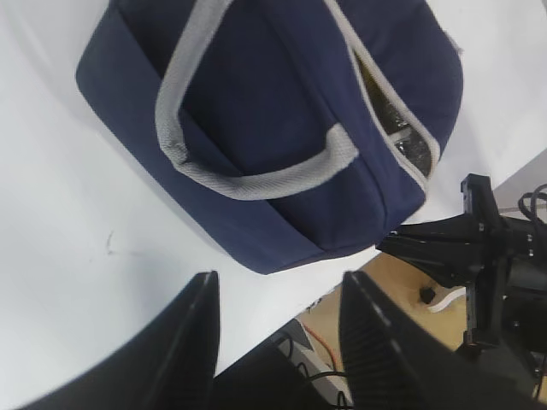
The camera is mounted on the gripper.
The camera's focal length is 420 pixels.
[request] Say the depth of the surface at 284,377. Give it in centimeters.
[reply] 79.5
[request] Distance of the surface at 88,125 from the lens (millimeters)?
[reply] 365
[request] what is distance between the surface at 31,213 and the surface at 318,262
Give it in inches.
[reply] 10.7
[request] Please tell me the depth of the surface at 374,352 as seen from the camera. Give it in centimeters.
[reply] 8.8
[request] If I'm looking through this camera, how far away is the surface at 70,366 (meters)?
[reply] 0.336
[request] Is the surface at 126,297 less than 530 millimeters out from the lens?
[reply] Yes
